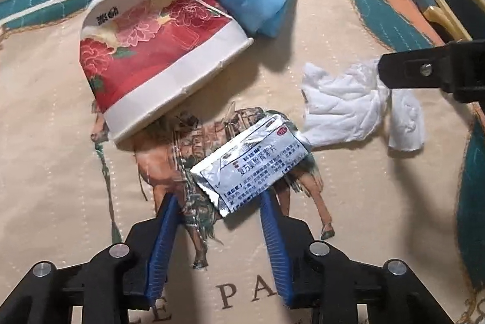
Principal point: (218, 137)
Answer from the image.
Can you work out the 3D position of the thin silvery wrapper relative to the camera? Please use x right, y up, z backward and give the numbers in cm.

0.7, -1.8, -12.3

